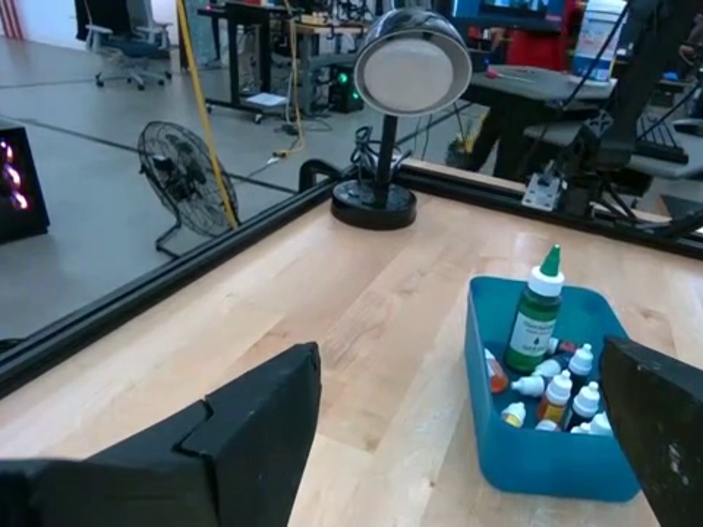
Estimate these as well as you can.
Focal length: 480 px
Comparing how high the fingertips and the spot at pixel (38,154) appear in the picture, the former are lower.
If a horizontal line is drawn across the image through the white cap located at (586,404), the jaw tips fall above it.
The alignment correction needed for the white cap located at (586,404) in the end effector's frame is 0.115m to the right and 0.154m down.
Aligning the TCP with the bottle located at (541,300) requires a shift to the right.
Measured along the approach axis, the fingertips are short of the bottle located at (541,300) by 0.245m.
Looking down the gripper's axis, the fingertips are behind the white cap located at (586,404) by 0.192m.
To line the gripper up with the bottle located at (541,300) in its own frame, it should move 0.090m to the right and 0.096m down.
